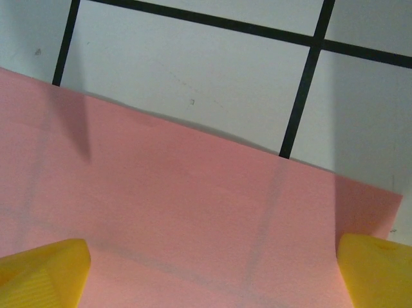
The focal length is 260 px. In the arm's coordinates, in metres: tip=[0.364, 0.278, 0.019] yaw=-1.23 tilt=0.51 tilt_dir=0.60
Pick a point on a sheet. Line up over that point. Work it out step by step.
Sheet: at (180, 218)
Spot straight below the gripper: (213, 244)
Error right in the image ≈ -0.013 m
Error up in the image ≈ 0.010 m
Image right, in the arm's axes = (cos(yaw), sin(yaw)) = (cos(-1.23), sin(-1.23)) = (0.334, -0.942)
Image up, in the arm's axes = (-sin(yaw), cos(yaw)) = (0.942, 0.334)
Move = error right × image right + error up × image up = -0.013 × (0.334, -0.942) + 0.010 × (0.942, 0.334) = (0.005, 0.016) m
Goal = tip + move = (0.364, 0.278) + (0.005, 0.016) = (0.369, 0.294) m
Length of the move = √(0.005² + 0.016²) = 0.017 m
Lined up before the move (within 0.02 m)? 0.017 < 0.02, so yes
